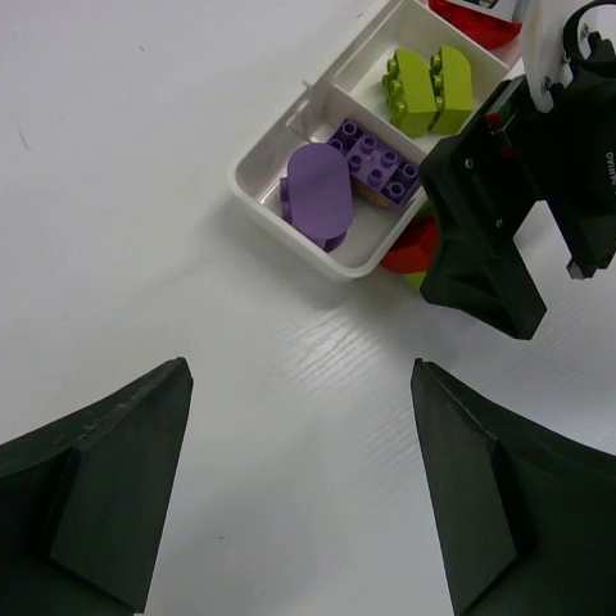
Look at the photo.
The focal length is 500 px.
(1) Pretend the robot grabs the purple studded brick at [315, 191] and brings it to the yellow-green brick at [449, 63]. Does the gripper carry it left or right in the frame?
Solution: right
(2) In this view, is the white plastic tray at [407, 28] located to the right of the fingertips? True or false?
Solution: true
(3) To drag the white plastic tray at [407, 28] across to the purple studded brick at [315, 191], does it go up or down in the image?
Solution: down
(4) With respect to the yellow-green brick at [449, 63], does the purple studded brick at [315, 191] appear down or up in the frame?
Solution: down
